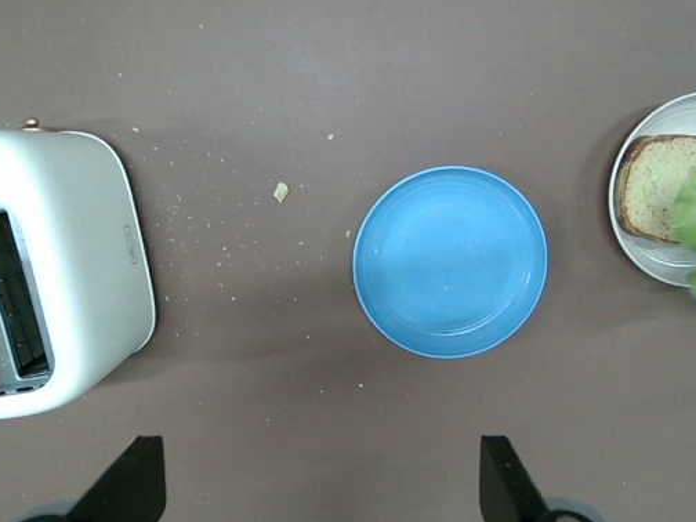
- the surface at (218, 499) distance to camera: 62cm
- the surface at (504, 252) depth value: 56cm
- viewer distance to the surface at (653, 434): 60cm
